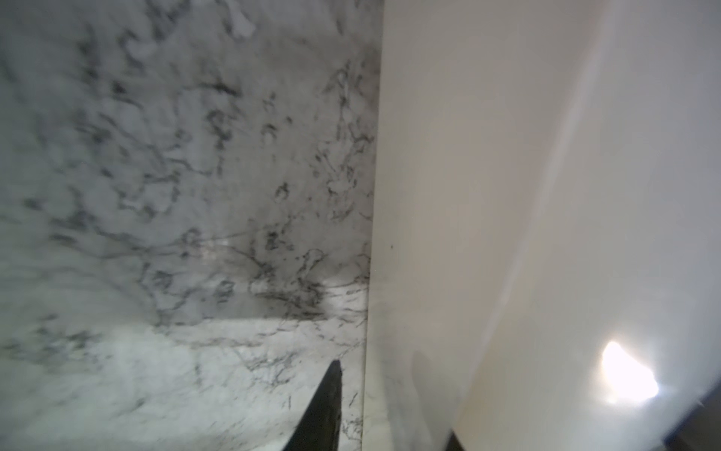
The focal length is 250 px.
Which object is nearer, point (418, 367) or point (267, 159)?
point (267, 159)

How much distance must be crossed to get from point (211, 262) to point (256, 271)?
0.047 ft

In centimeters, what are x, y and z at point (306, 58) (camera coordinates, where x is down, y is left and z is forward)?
(-4.4, 1.7, 6.8)

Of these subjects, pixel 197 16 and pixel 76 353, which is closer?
pixel 197 16

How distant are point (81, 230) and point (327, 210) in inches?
2.67

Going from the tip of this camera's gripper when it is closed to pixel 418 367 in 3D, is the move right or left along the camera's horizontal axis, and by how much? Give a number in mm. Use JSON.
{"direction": "right", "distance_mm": 28}

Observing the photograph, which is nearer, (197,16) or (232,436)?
(197,16)

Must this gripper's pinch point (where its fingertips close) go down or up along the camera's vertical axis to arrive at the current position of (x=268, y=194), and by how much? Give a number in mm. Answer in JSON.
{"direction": "up", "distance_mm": 61}

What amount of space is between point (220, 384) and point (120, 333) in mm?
42

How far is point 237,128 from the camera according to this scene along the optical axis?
0.070 m

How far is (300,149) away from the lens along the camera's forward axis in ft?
0.254

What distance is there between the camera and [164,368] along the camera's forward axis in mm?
96

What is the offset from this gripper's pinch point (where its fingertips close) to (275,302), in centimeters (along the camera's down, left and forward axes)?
(-2.4, 3.6, 0.3)

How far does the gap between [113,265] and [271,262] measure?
4.4 centimetres

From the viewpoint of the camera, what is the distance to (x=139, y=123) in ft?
0.207

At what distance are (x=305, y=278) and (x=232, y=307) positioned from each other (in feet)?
0.093

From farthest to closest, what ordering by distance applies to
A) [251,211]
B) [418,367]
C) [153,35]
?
1. [418,367]
2. [251,211]
3. [153,35]

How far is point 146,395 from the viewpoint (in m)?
0.098

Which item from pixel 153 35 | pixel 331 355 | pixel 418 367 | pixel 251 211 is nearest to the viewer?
pixel 153 35

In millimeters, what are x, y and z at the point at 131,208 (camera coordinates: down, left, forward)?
(-6, 67, 71)

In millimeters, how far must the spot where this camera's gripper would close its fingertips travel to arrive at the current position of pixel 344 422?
77

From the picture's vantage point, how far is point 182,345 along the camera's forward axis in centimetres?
9.4

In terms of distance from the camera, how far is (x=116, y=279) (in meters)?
0.077

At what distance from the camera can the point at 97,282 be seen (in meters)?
0.076

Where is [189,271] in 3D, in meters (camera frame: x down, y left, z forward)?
(0.013, 0.059, 0.083)

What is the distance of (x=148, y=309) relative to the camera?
84mm

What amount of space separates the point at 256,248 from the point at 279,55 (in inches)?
2.18
